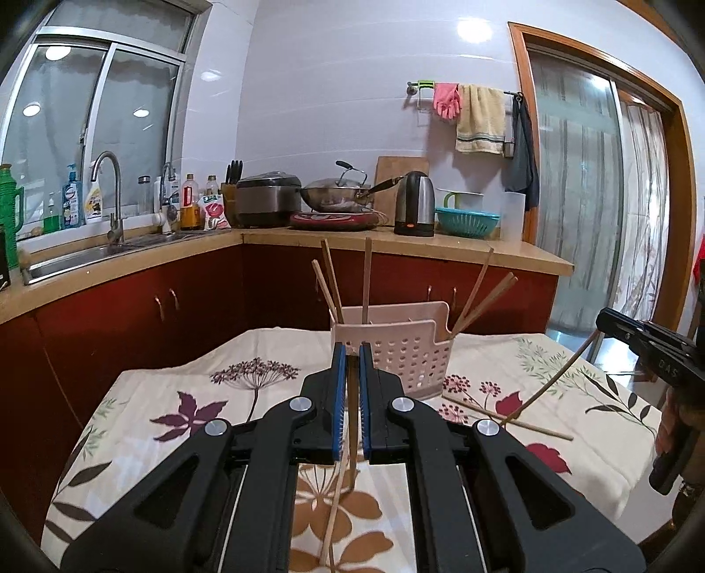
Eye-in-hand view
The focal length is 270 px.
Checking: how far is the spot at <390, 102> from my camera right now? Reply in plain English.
In camera coordinates, the spot at <390, 102> has a depth of 1157 millimeters.
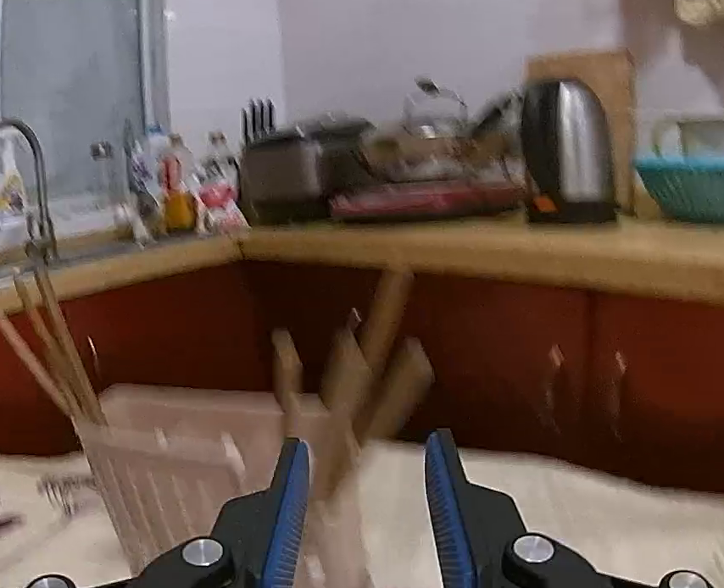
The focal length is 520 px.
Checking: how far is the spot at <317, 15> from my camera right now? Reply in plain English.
In camera coordinates, the spot at <317, 15> has a depth of 1550 millimeters.
